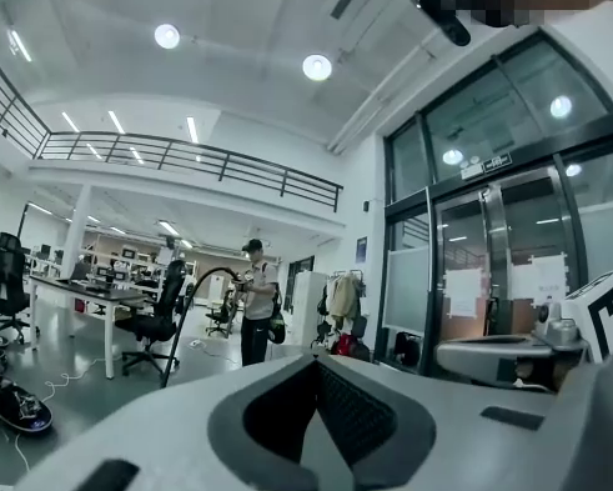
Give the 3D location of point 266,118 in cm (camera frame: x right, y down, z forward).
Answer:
(-97.7, -311.6, 413.8)

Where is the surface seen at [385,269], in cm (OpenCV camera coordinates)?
(135.0, 39.5, 305.3)

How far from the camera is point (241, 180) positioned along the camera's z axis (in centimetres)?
356.9

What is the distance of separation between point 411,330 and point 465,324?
2.694ft

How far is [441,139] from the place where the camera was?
2.481 metres

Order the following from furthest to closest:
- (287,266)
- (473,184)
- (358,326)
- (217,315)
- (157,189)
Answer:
(287,266) → (217,315) → (157,189) → (358,326) → (473,184)

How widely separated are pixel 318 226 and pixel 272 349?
100.29 inches

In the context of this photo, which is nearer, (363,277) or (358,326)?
(358,326)

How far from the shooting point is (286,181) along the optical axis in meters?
4.051

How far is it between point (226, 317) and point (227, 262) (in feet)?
12.149

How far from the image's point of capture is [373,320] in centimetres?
282.8

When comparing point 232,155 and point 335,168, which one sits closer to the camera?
point 232,155

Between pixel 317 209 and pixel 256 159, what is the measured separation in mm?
1692

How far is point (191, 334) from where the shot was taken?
343.4 centimetres

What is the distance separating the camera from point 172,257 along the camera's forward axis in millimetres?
2889

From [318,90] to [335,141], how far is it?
1306mm

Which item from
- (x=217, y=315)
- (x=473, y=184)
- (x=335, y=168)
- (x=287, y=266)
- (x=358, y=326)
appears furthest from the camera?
(x=287, y=266)

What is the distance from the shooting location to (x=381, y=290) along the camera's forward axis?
2.965 m

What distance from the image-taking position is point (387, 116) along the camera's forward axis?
10.819ft

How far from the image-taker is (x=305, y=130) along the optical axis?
14.557 feet

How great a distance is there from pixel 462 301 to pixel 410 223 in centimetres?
152.3

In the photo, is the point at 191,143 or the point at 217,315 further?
the point at 217,315

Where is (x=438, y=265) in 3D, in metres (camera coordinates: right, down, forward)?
(1.725, 0.234, 2.131)
